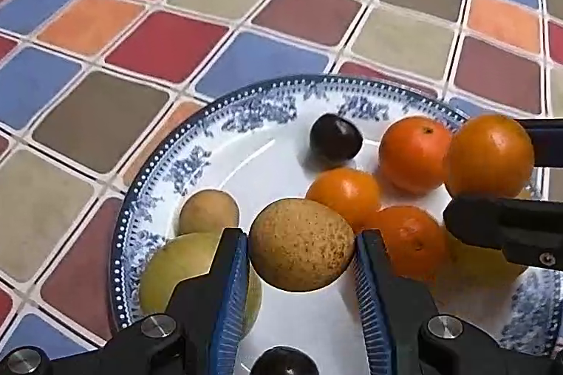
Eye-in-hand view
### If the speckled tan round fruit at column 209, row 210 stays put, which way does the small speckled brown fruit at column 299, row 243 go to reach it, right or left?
left

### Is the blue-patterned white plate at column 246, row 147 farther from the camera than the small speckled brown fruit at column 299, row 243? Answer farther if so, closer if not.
farther

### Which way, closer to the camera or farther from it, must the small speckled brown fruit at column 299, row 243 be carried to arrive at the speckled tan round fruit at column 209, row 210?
farther

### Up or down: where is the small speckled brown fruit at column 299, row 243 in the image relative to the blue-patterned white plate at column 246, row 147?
down

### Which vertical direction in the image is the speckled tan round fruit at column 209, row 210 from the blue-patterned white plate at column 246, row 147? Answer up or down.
down

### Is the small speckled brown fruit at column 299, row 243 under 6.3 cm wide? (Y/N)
Y

